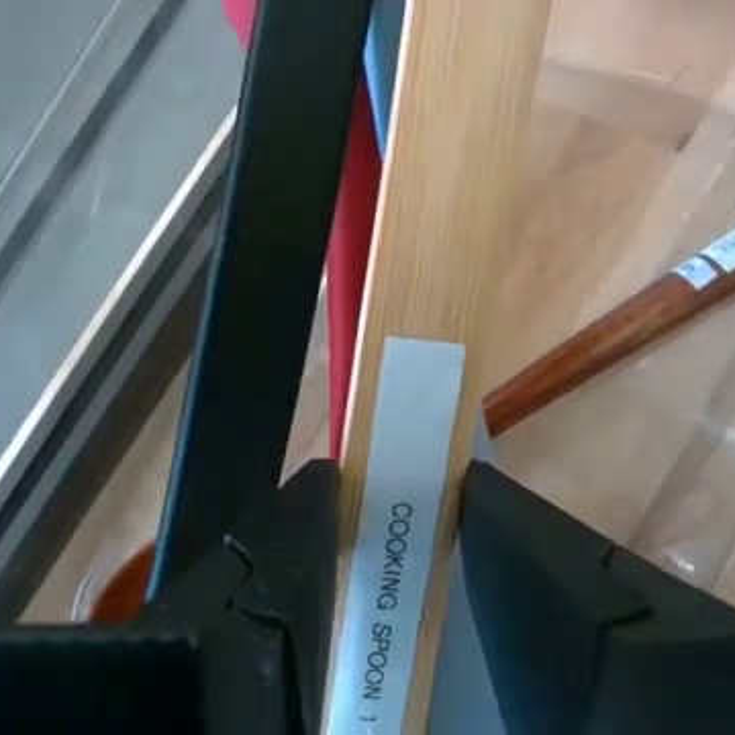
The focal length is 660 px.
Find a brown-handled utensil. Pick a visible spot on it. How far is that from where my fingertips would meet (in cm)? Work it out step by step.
Where the fingertips would meet: pixel (401, 489), depth ≈ 11.0 cm
Brown-handled utensil: pixel (662, 307), depth ≈ 15.9 cm
Ahead = object depth - fingertip depth = 15.9 - 11.0 = 4.9 cm
Right of the fingertips ≈ 6.8 cm
Down from the fingertips ≈ -3.5 cm
Total distance = sqrt(ahead^2 + right^2 + down^2) = sqrt(4.9^2 + 6.8^2 + (-3.5)^2) = 9.1 cm
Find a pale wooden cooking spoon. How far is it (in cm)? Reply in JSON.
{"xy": [448, 225], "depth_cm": 9.0}
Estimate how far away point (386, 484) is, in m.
0.10
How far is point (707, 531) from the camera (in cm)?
14.7
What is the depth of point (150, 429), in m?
0.20
